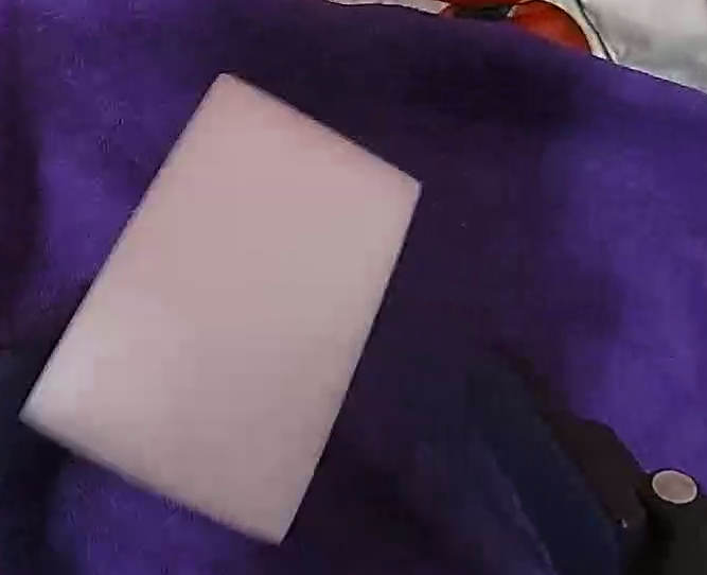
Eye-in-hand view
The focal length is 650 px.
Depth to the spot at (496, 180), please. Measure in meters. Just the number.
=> 0.199
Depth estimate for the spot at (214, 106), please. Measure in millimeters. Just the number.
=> 122
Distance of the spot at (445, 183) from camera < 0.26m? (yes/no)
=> yes
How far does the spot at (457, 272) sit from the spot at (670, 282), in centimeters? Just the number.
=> 9.7
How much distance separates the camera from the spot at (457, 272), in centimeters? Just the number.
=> 18.8
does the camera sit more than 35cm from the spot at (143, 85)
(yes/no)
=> no
